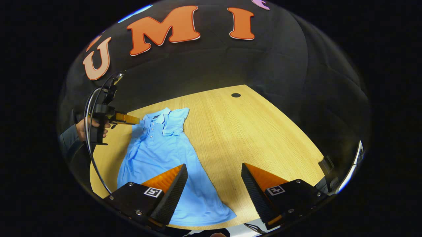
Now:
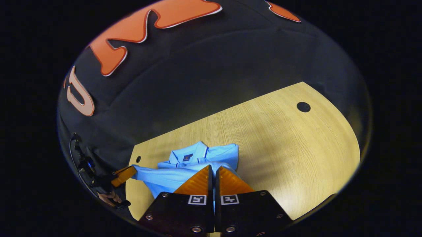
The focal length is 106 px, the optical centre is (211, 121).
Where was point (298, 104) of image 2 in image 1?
[232, 93]
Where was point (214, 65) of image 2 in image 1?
[187, 66]
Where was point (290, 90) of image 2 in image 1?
[232, 88]
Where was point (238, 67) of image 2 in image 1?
[199, 69]
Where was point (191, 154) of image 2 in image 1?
[159, 115]
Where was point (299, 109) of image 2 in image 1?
[232, 96]
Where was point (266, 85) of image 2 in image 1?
[215, 82]
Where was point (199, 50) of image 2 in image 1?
[182, 58]
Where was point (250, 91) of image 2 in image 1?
[204, 85]
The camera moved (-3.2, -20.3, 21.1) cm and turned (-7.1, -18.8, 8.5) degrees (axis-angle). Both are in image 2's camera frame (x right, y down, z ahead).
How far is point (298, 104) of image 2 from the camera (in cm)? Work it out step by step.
Same point in image 1: (232, 93)
Lens distortion: too large to triangulate
Estimated depth ≈ 26.9 cm
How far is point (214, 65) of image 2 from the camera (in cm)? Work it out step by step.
Same point in image 1: (187, 66)
Lens distortion: too large to triangulate
Estimated depth ≈ 24.0 cm
